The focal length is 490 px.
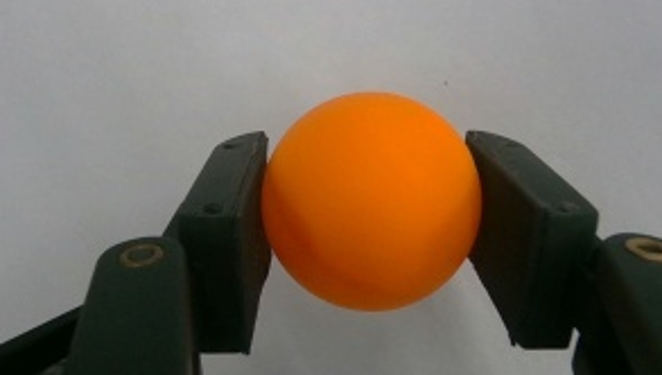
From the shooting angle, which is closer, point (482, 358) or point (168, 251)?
point (168, 251)

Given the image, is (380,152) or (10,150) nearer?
(380,152)

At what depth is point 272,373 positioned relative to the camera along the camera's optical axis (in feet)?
0.478

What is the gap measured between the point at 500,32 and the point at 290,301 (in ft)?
0.339

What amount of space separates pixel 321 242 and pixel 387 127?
2.4 cm

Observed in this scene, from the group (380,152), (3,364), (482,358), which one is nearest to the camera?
(3,364)

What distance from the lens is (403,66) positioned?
5.88 inches

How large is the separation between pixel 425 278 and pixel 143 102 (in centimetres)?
10.6

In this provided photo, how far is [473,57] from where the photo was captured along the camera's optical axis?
149 mm

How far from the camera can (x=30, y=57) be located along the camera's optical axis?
0.153 meters

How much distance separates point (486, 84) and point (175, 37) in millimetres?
97

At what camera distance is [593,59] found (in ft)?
0.485

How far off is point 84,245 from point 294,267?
0.088 metres

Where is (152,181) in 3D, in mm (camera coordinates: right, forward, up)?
(-54, 150, 2)

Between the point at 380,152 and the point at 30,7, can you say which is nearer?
the point at 380,152

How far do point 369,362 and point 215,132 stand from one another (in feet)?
0.272

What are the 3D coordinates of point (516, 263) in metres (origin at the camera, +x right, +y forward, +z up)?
(0.031, 0.083, -0.013)

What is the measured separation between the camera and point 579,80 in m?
0.148

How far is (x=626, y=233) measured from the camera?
0.248ft

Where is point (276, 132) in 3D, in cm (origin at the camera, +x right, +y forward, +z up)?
(-1.6, 15.0, 1.7)

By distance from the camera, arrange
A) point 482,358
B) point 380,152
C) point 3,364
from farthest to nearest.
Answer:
point 482,358, point 380,152, point 3,364

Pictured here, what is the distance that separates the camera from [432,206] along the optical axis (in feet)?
0.287

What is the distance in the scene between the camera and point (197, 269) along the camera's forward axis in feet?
0.256
